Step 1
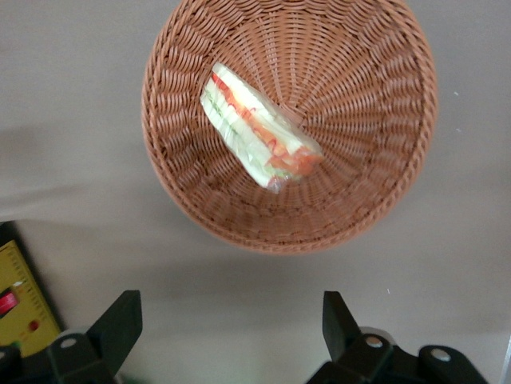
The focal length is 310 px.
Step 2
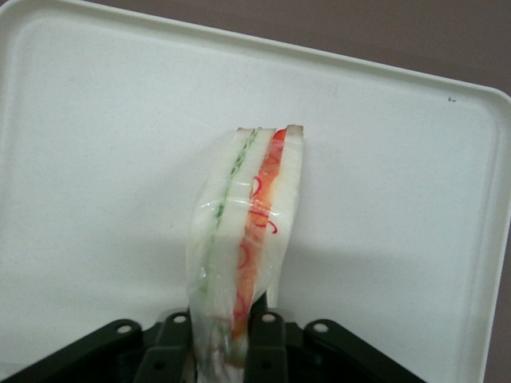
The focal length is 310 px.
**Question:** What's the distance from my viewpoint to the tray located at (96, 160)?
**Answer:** The camera's distance to the tray located at (96, 160) comes out to 21.3 centimeters.

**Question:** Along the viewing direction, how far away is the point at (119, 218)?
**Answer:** The depth at the point at (119, 218) is 21.5 centimeters.

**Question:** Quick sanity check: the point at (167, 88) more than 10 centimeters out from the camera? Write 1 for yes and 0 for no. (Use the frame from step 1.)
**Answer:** 1

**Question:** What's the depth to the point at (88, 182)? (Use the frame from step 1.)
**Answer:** The depth at the point at (88, 182) is 39.0 centimeters.

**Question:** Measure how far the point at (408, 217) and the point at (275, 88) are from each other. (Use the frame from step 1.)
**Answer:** The distance separating the point at (408, 217) and the point at (275, 88) is roughly 24.0 centimeters.

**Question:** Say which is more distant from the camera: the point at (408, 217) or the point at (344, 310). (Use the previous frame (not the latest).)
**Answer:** Of the point at (408, 217) and the point at (344, 310), the camera is farther from the point at (408, 217).

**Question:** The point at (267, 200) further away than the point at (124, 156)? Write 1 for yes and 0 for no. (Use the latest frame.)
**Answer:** 0

